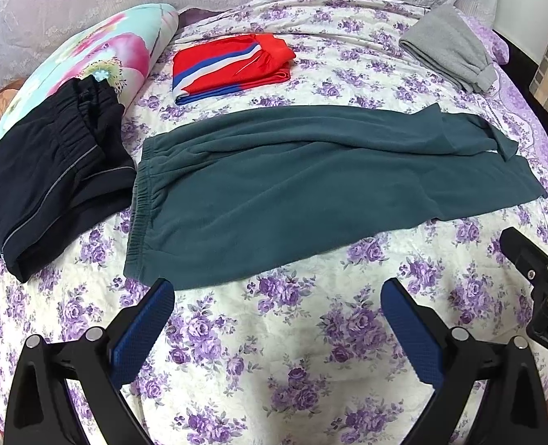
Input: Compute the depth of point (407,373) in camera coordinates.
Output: 180 mm
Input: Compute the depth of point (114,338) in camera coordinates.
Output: 64 mm
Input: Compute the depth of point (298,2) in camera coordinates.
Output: 420 mm
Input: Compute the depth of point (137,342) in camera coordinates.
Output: 72 mm
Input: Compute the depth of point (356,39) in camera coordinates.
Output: 435 mm
